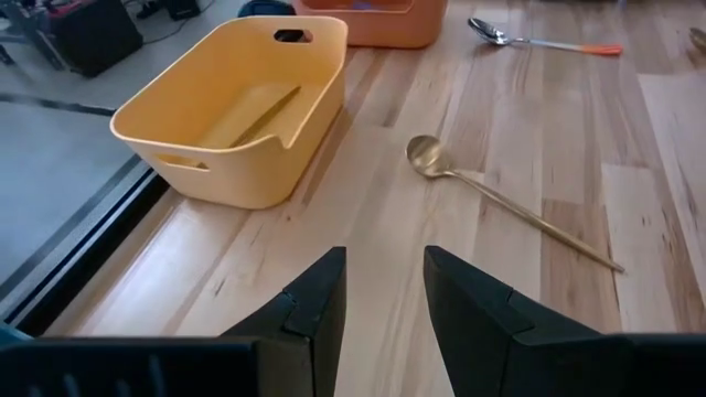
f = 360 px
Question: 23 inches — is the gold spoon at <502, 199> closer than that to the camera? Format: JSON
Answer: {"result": true}

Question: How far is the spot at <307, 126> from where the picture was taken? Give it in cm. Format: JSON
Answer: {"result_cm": 29.6}

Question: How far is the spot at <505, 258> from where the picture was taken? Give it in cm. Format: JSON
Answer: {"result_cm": 24.6}

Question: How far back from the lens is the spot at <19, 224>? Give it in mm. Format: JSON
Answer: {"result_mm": 1609}

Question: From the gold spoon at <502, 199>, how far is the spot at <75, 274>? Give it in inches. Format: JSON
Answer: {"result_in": 13.1}

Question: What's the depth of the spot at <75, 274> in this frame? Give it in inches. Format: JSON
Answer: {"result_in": 10.5}

